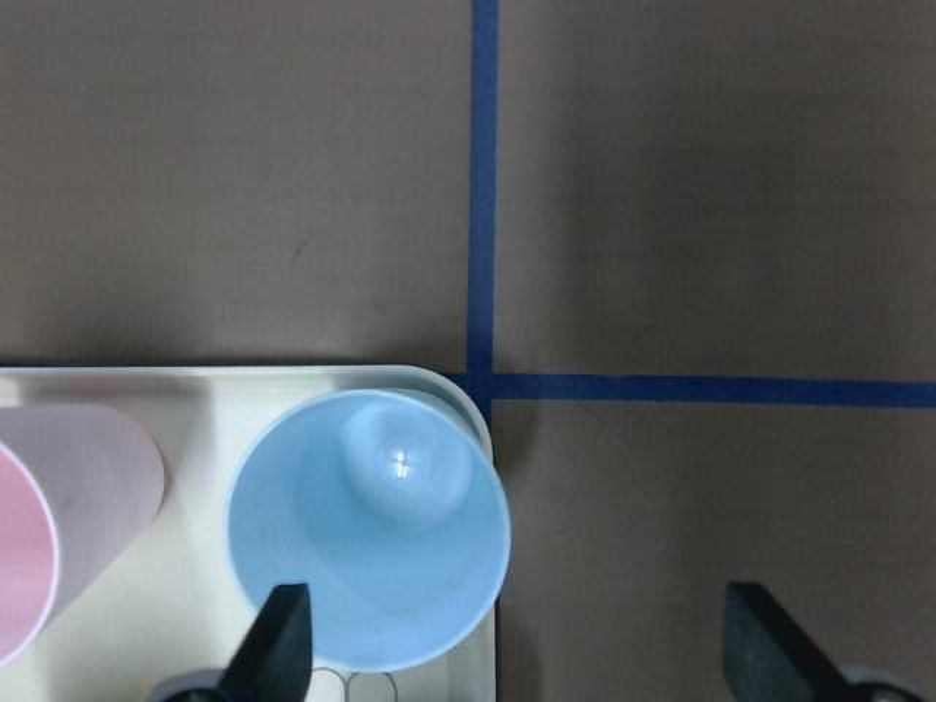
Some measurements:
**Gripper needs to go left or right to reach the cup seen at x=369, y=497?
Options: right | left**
left

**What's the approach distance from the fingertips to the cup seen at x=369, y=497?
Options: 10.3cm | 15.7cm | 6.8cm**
10.3cm

